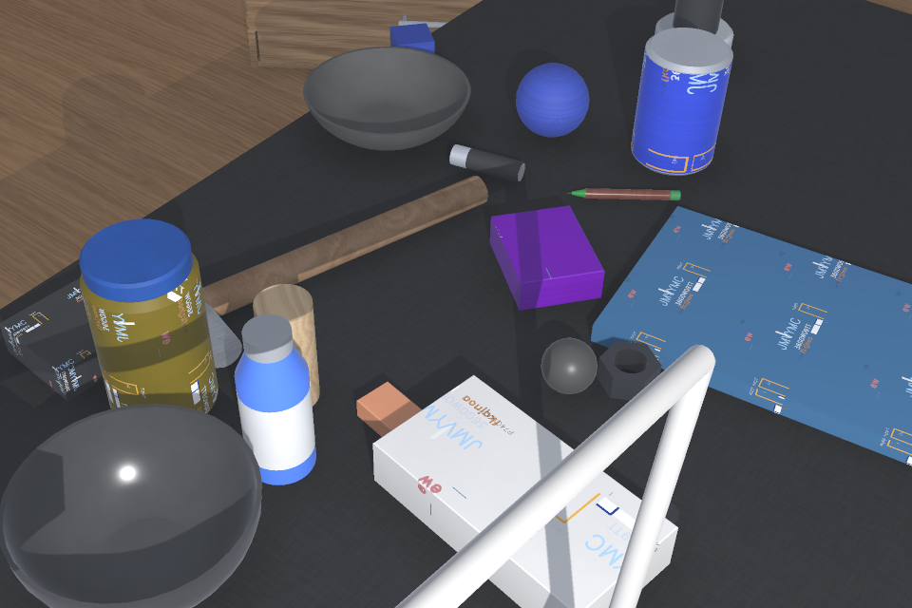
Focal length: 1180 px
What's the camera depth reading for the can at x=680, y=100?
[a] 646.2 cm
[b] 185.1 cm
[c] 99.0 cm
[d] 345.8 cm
[c]
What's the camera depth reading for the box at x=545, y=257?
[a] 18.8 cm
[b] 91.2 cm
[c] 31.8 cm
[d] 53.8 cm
[b]
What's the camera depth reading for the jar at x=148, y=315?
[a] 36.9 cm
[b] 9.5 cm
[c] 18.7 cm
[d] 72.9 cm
[d]
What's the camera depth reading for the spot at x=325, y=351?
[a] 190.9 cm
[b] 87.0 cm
[b]
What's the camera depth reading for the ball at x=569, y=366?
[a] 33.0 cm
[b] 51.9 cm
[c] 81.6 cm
[c]
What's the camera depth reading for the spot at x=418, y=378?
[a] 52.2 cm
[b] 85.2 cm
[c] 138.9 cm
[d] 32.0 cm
[b]
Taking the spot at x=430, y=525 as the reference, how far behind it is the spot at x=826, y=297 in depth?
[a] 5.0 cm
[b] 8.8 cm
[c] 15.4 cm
[c]
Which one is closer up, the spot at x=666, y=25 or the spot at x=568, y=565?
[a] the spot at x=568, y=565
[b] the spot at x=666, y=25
[a]
